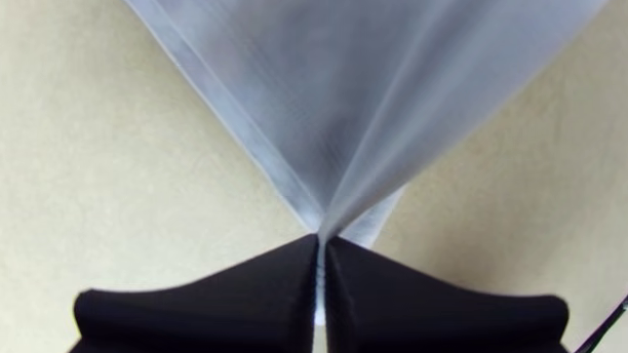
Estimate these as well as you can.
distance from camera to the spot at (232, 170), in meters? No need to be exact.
~0.13 meters.
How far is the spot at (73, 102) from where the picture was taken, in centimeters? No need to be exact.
~12 centimeters.
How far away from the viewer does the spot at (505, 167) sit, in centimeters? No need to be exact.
~14 centimeters.
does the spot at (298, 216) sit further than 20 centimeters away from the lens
No.
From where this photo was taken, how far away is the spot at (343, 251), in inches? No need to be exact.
~3 inches.
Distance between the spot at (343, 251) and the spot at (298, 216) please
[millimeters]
~53 millimeters.
